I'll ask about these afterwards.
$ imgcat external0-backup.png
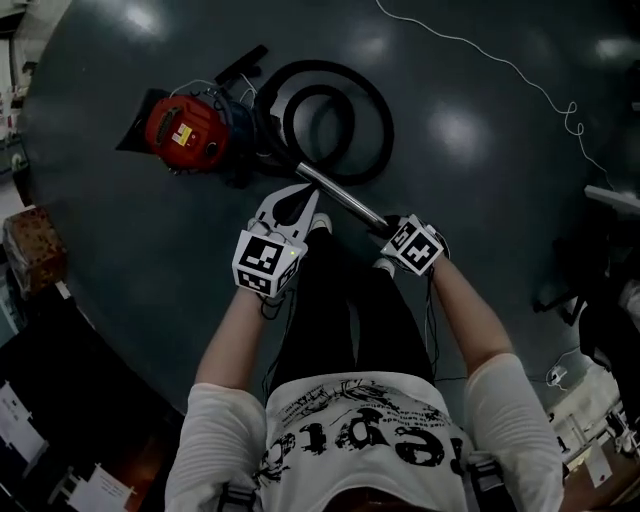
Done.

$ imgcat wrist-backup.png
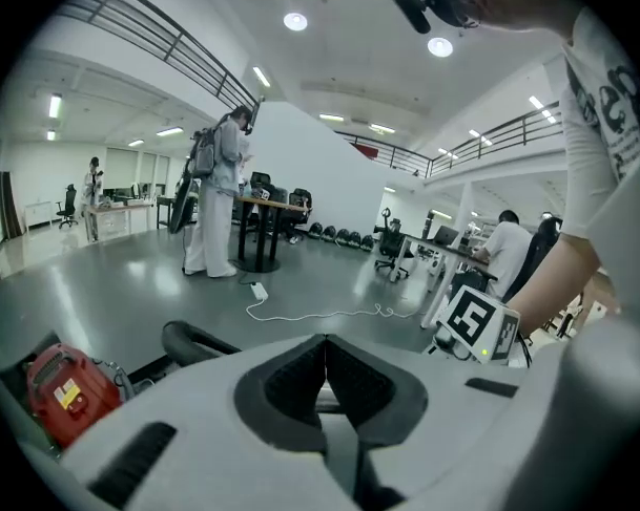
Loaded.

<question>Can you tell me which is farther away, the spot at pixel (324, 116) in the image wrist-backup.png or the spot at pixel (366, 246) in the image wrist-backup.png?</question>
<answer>The spot at pixel (324, 116) in the image wrist-backup.png</answer>
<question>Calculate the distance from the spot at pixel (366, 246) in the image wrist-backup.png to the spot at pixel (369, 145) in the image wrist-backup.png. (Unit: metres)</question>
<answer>Approximately 4.14m</answer>
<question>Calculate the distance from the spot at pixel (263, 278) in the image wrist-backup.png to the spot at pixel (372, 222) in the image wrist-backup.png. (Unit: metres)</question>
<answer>Approximately 3.50m</answer>
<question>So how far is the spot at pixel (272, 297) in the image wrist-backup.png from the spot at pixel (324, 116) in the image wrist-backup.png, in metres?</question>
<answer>Approximately 9.72m</answer>
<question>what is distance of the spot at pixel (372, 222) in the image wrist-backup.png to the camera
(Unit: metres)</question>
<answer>Approximately 4.18m</answer>
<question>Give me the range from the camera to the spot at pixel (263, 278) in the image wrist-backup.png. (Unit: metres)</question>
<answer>Approximately 1.56m</answer>
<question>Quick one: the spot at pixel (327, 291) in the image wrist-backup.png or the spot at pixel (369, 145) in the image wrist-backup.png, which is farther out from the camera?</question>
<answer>The spot at pixel (369, 145) in the image wrist-backup.png</answer>
